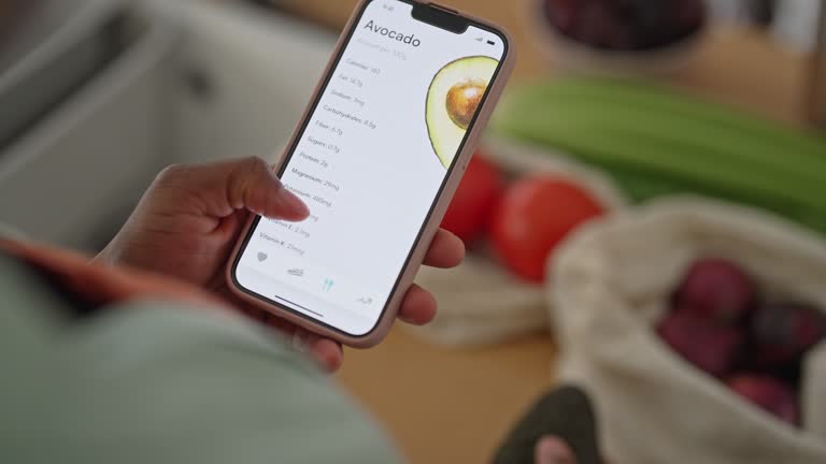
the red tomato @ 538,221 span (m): 0.07
